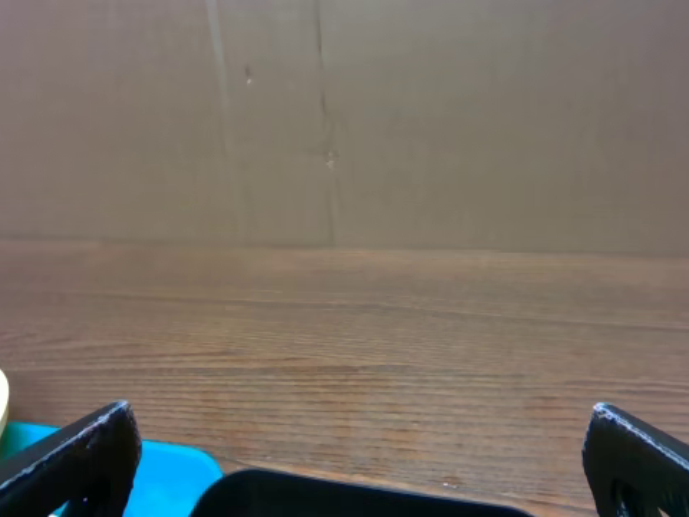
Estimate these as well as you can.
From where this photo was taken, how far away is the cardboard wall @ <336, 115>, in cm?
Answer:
59.8 cm
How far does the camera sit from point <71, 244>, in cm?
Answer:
75.4 cm
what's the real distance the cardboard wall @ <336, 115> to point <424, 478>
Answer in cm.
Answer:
44.6 cm
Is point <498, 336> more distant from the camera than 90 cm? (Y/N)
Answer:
N
